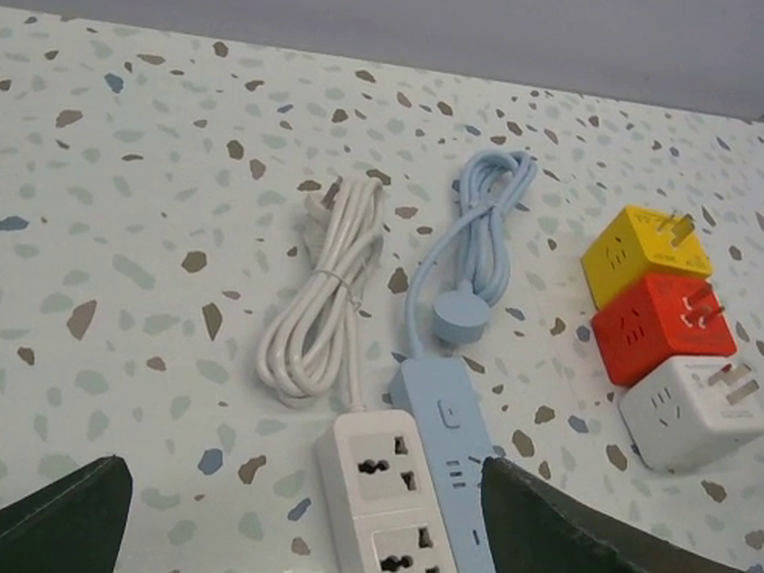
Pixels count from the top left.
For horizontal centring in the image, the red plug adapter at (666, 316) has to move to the left.
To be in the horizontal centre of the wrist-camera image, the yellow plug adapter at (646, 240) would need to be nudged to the left.
